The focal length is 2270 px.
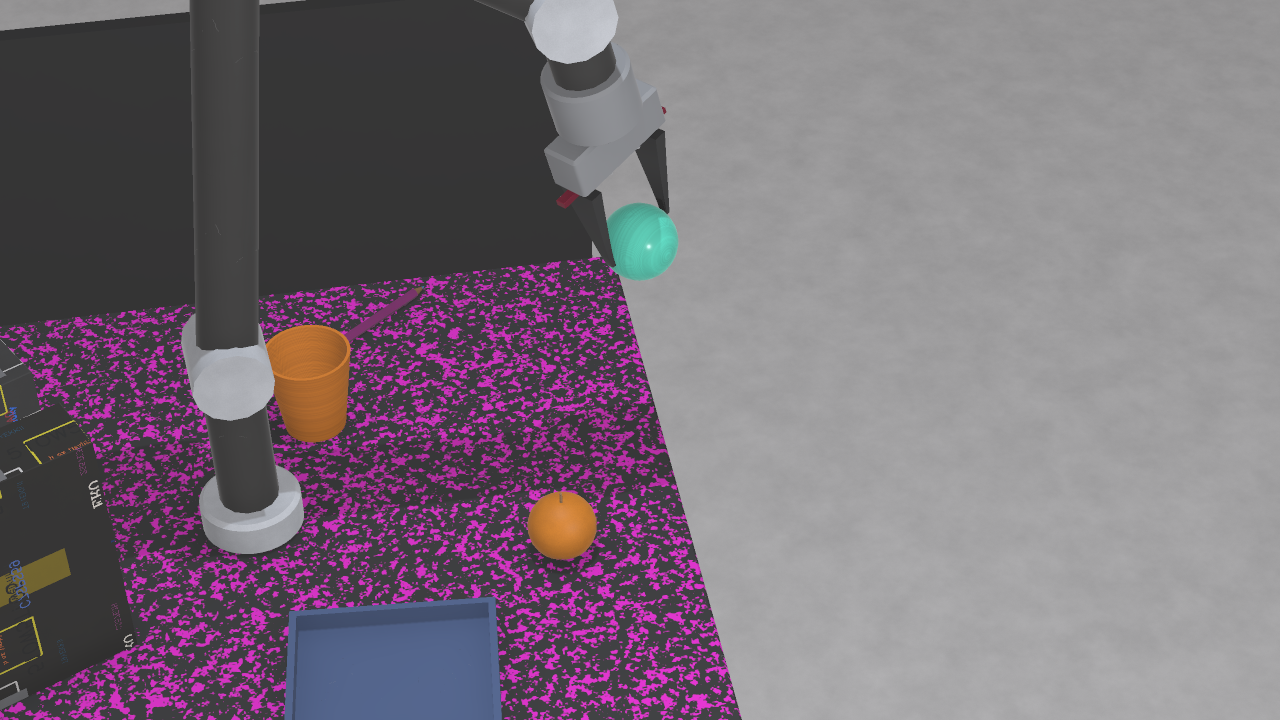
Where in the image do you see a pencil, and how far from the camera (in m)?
[383,314], 2.226 m

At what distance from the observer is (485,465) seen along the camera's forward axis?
6.777ft

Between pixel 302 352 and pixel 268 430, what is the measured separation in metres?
0.17

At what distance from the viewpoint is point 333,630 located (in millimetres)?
1905

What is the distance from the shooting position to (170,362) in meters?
2.19

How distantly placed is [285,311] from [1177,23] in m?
2.25

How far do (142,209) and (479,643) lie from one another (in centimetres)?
79.9

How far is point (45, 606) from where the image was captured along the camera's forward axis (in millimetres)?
1815

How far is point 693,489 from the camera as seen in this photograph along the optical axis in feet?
10.12

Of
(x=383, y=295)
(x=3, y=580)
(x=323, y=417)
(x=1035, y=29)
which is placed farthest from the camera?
(x=1035, y=29)

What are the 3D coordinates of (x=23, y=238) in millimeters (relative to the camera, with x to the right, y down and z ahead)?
(-665, -131, 2450)

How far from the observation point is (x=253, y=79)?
5.630 feet

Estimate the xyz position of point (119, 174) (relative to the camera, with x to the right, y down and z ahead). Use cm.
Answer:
(-55.5, -19.8, 242.0)

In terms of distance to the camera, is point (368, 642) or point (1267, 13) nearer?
point (368, 642)

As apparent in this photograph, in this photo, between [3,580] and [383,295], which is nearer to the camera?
[3,580]

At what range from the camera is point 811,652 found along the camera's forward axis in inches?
112.19

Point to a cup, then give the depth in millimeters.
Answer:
[311,380], 2031 millimeters

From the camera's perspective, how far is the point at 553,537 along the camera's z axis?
1.94 m

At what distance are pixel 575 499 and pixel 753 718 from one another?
89.6 centimetres
